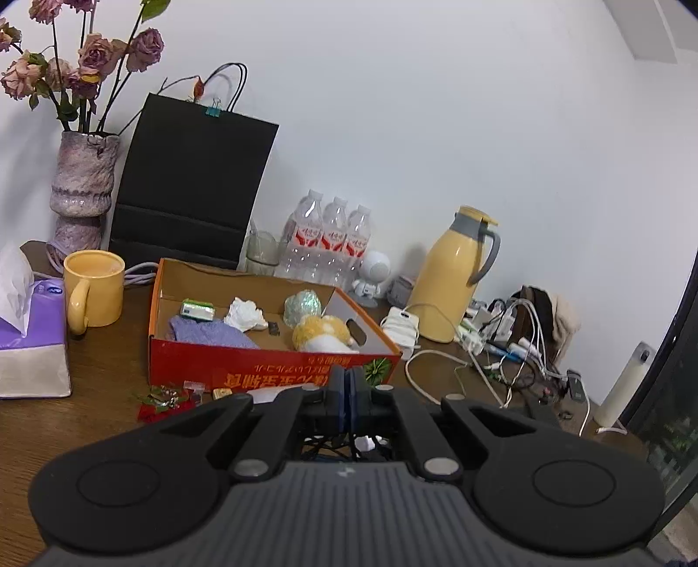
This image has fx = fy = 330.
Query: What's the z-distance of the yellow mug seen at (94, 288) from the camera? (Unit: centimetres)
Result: 31.6 centimetres
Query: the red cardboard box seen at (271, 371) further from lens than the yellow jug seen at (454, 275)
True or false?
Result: False
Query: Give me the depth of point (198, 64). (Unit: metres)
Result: 0.475 metres
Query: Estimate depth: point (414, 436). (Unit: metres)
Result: 0.071 metres
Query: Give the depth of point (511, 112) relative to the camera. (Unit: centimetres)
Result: 79.6 centimetres
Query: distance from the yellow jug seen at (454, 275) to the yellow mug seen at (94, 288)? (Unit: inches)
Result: 26.1 inches
